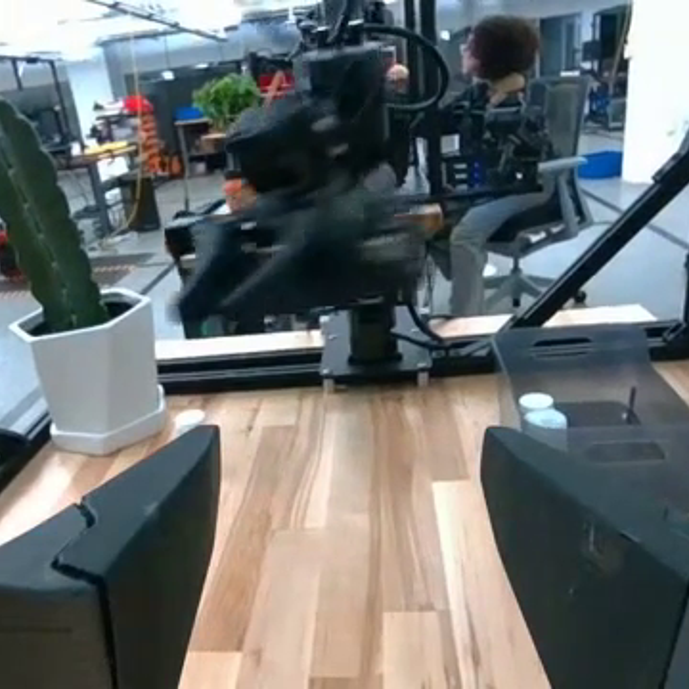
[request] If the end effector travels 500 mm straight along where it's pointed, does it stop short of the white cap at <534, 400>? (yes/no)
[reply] no
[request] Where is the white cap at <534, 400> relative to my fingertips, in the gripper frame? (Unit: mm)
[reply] right: 170 mm, then down: 151 mm, then forward: 353 mm
